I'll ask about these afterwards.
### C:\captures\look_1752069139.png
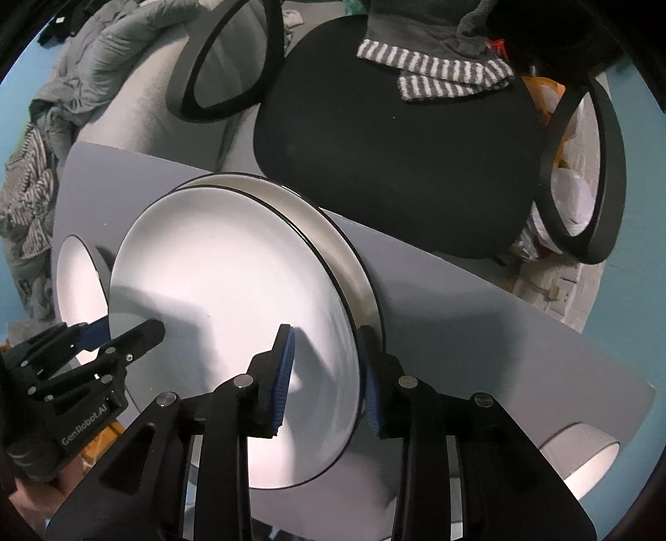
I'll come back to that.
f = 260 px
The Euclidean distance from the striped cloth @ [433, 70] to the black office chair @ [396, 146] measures 5.4 in.
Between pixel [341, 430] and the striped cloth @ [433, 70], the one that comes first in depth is pixel [341, 430].
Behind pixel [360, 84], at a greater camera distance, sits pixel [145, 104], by 5.5 in.
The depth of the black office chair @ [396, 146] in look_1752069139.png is 12.2 in.
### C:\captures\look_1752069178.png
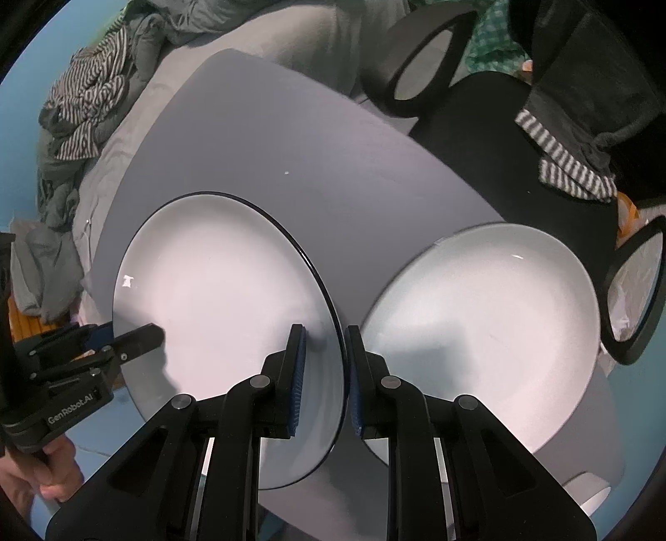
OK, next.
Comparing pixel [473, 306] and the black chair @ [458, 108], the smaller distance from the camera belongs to pixel [473, 306].
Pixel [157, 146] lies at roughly 7.9 in from the camera.
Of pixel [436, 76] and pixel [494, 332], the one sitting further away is pixel [436, 76].
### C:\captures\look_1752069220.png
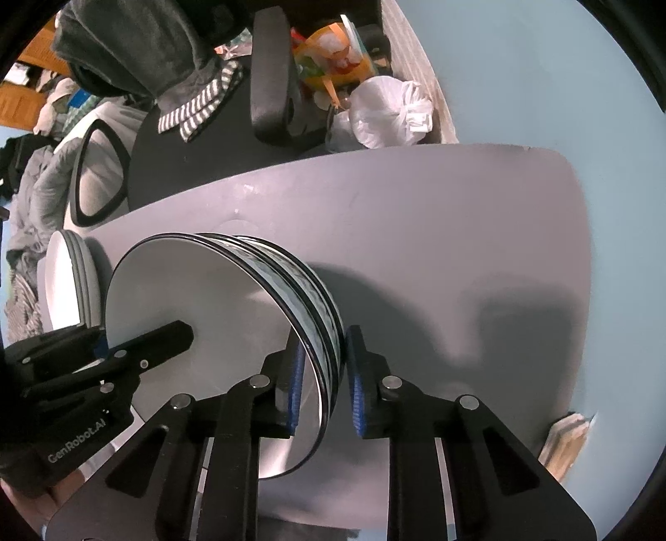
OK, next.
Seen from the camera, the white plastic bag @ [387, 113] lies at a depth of 16.6 in.
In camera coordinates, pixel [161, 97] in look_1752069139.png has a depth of 18.0 in.
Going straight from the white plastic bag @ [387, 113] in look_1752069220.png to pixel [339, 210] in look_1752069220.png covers 15.5 in.
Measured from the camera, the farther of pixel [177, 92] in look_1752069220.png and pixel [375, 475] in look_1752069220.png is pixel [177, 92] in look_1752069220.png.
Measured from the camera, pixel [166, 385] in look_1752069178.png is 5.5 in away.
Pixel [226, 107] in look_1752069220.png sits 15.5 in from the camera.
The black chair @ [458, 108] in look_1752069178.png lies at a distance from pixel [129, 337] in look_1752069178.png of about 18.9 in.
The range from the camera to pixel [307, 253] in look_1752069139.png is 3.9 in.
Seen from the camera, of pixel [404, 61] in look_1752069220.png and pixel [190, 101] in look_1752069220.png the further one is pixel [404, 61] in look_1752069220.png.
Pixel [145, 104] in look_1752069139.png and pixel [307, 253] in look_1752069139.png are 27.7 in apart.
